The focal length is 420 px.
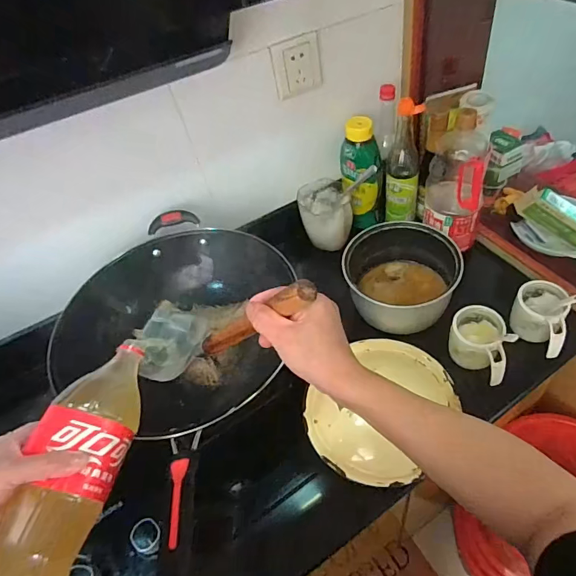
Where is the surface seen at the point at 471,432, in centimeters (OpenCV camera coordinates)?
(15.4, 12.1, 32.8)

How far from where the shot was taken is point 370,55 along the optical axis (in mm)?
757

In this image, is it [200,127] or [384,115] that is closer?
[200,127]

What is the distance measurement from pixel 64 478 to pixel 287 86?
25.05 inches

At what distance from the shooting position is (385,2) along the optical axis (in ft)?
2.327

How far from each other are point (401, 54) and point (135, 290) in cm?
63.2

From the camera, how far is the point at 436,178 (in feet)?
2.500

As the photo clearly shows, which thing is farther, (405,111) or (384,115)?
(384,115)

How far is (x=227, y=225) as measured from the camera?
2.717 feet

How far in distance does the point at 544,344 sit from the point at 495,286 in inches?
9.69

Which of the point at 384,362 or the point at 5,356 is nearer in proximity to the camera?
the point at 384,362

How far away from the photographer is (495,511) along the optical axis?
0.307m

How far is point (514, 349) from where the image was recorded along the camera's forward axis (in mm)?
710

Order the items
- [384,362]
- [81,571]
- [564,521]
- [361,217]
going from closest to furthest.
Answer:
[564,521]
[81,571]
[384,362]
[361,217]

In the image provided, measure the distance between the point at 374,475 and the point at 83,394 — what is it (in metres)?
0.389

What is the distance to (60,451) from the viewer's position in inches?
16.35

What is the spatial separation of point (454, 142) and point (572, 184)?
563 millimetres

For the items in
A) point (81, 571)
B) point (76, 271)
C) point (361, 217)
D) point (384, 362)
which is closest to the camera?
point (81, 571)

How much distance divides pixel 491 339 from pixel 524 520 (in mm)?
394

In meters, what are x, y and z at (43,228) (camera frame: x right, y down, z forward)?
(-0.391, -0.095, 0.744)

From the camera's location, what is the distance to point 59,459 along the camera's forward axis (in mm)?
412

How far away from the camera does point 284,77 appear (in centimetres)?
71.2

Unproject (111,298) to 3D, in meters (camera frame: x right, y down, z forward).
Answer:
(-0.255, 0.016, 0.658)
